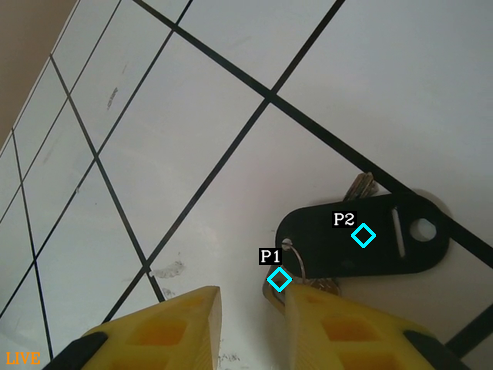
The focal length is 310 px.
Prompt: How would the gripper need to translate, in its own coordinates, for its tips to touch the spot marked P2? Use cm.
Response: Right 3.2 cm, up 2.1 cm, forward 0.5 cm

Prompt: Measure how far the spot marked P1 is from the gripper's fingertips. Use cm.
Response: 1.4 cm

